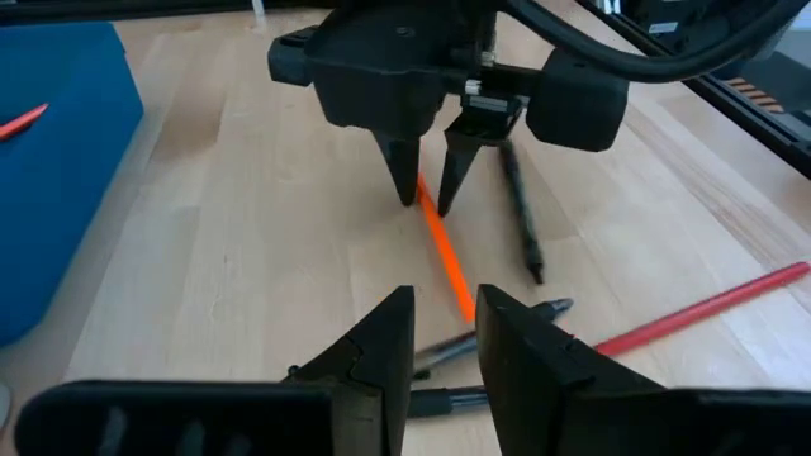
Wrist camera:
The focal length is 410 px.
**Question:** With depth held fixed, what translation aligns the gripper with the red pencil at column 663, row 327? Answer in a sentence.
**Answer:** To point right at the red pencil at column 663, row 327, I need to shift 11.9 centimeters right and 6.1 centimeters down.

**Question:** how far ahead along the gripper direction is the orange pencil at column 458, row 280
Answer in a sentence.
**Answer:** The forward offset of the orange pencil at column 458, row 280 from the gripper's fingertips along the tool axis is 11.0 centimeters.

**Question:** distance left right from fingers to the orange pencil at column 458, row 280? Answer in a sentence.
**Answer:** Centering the tool tip on the orange pencil at column 458, row 280 calls for a sideways translation of 1.7 centimeters right.

**Question:** Distance the end effector must still advance to draw even with the blue bin at column 57, row 191? Answer in a sentence.
**Answer:** The along-axis distance from the fingertips to the blue bin at column 57, row 191 works out to 12.4 centimeters.

**Question:** What's the forward offset of the red pencil at column 663, row 327 from the fingertips along the tool axis? Answer in a sentence.
**Answer:** Counting only the direction the gripper points, the red pencil at column 663, row 327 is ahead of the jaw tips by 8.2 centimeters.

